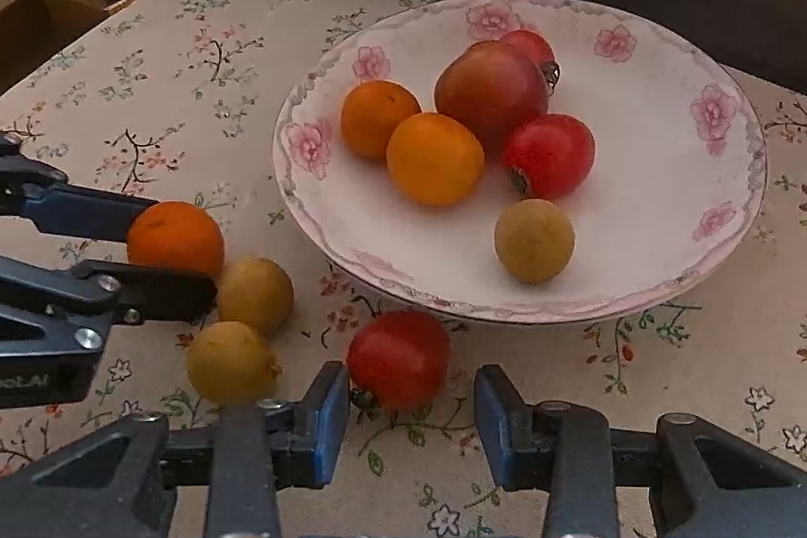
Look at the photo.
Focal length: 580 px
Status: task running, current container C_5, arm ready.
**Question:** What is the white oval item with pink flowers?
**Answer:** It is a plate with a pink floral pattern.

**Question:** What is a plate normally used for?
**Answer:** Holding or serving food

**Question:** If you stretched a string from the white floral plate at x=737, y=201 straight to the red tomato at x=398, y=358, how long would it be?
**Answer:** About 0.120 m.

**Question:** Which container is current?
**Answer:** Container C_5

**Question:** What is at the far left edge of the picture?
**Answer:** A black robot gripper

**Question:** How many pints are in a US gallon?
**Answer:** There are 8 US pints in a US gallon.

